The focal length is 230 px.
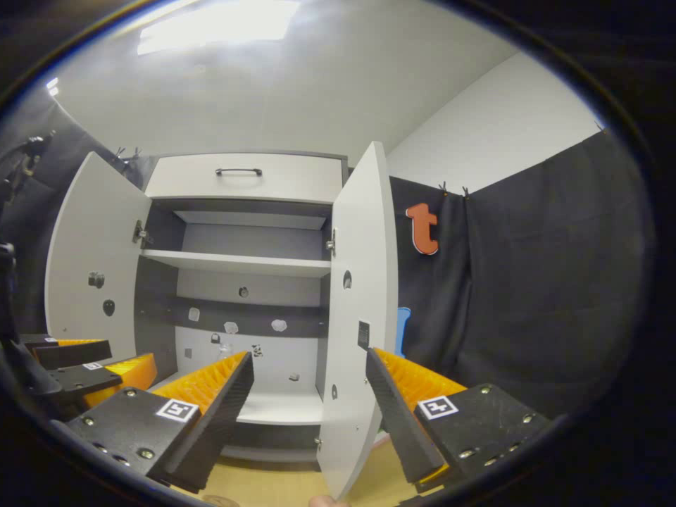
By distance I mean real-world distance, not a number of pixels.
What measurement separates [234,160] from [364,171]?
37.0 cm

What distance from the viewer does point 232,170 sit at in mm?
486

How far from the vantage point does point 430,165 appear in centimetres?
163.9

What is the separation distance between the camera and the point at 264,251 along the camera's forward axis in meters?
0.752

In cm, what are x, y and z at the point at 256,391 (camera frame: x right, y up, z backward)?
(-26.2, -54.3, -60.3)

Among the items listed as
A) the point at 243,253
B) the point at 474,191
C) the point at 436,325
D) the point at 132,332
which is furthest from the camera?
the point at 474,191

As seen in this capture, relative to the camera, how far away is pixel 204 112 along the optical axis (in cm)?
142.2

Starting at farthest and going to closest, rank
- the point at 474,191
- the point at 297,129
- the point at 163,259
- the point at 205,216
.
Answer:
1. the point at 297,129
2. the point at 474,191
3. the point at 205,216
4. the point at 163,259

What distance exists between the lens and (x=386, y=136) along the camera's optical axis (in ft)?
6.723

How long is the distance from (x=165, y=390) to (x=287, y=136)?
2.455m

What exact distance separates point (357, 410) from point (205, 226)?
2.524 feet

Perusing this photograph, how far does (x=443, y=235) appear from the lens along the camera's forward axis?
1059 millimetres

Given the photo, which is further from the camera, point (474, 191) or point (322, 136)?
point (322, 136)

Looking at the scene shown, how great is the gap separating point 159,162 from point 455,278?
4.252 feet

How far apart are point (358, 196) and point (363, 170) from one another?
0.167ft

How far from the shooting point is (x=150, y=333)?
0.429 metres

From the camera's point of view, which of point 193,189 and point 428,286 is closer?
point 193,189

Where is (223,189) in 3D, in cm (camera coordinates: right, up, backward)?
(-26.8, 17.8, -46.8)

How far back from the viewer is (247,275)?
73.4 centimetres

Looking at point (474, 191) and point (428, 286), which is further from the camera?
point (474, 191)

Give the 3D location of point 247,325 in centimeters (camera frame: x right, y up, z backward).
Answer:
(-30.8, -28.6, -69.8)

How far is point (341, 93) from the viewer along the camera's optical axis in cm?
145.7

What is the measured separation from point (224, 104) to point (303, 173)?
1775mm
